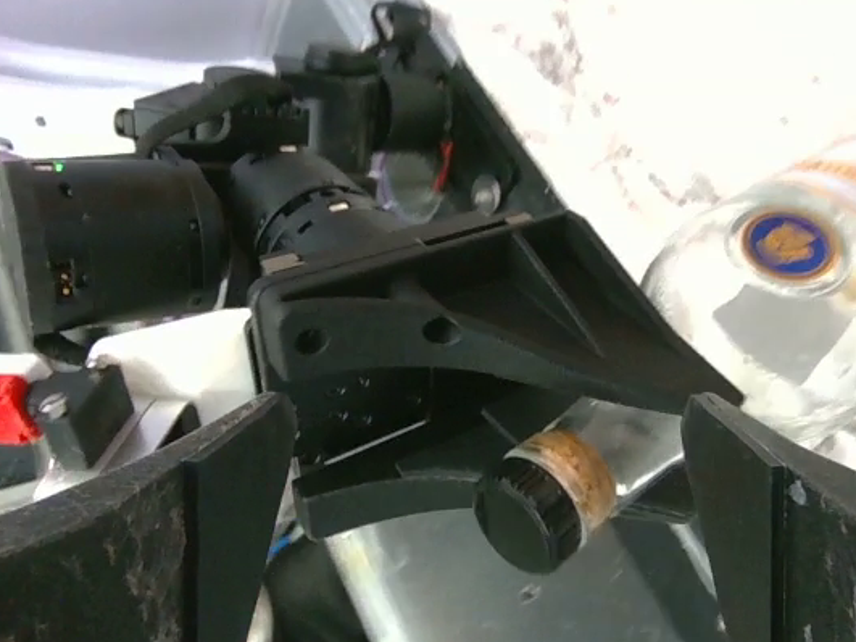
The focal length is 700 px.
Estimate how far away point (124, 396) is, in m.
0.179
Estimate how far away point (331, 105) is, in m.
0.455
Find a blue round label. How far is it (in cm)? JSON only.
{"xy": [789, 242], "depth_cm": 21.7}
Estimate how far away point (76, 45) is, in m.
0.649
